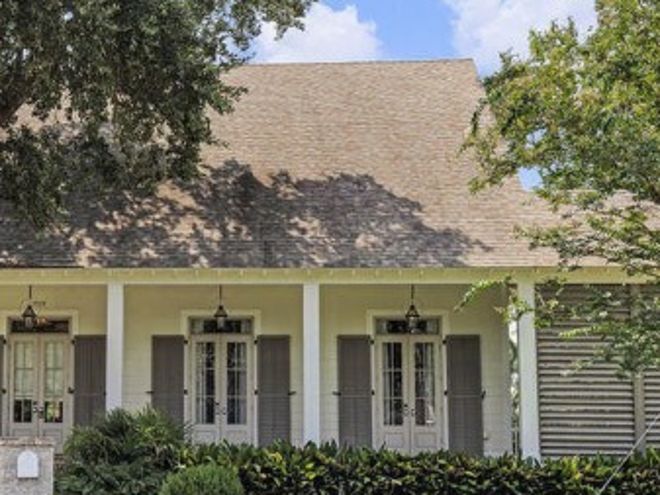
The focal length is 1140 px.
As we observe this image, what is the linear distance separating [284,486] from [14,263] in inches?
247

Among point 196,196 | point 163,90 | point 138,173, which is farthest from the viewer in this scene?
point 196,196

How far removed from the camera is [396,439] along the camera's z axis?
21.2m

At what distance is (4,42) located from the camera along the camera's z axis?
14334mm

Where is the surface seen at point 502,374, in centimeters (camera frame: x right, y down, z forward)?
(309, 235, 2156)

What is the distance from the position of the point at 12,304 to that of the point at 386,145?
27.0 ft

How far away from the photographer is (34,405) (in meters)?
20.7

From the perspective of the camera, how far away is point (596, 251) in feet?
53.3

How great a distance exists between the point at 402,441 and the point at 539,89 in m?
7.74

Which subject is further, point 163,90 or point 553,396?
point 553,396

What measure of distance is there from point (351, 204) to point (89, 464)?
24.9 ft

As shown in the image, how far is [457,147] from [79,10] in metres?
11.4

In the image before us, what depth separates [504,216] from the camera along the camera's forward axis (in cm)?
2140

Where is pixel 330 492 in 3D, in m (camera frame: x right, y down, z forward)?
(-0.01, 3.72, 17.36)

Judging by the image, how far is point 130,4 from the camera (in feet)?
47.2

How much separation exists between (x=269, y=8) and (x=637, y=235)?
8.77 meters

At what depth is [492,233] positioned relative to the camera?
2082cm

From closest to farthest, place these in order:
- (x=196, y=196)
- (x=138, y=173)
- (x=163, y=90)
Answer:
(x=163, y=90) < (x=138, y=173) < (x=196, y=196)

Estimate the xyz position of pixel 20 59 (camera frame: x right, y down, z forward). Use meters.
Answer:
(-4.46, -2.74, 16.17)

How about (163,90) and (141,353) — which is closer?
(163,90)

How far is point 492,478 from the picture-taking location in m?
18.0

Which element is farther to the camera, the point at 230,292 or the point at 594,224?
the point at 230,292

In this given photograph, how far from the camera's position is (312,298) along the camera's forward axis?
64.3ft
